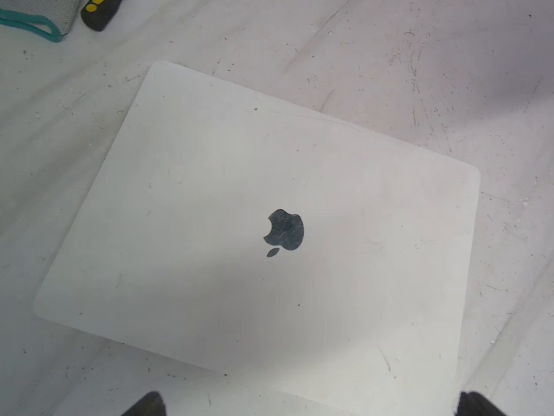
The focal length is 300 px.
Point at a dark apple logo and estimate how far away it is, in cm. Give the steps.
Pixel: (287, 223)
Opposite edges: (271, 225), (303, 235)
Apparent size = √((303 − 271)² + (235 − 225)²) = 34 px
Real size ≈ 2.6 cm
Depth = focal length × real size / apparent size = 300 × 2.6 / 34 = 22.9 cm
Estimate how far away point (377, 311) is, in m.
0.23
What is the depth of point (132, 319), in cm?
20.7
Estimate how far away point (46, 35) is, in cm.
25.7
